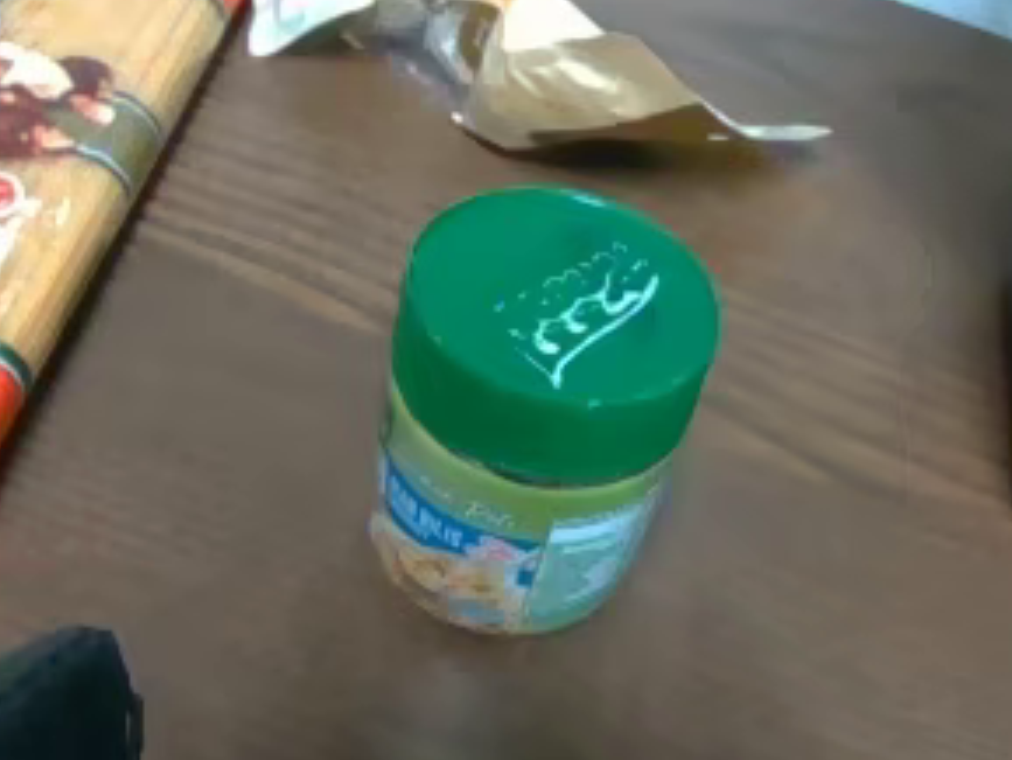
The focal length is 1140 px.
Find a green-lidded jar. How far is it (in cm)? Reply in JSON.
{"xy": [558, 309], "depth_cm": 22.8}
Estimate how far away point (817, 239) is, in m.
0.42
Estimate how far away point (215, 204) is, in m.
0.35
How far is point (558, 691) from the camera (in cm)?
25.8
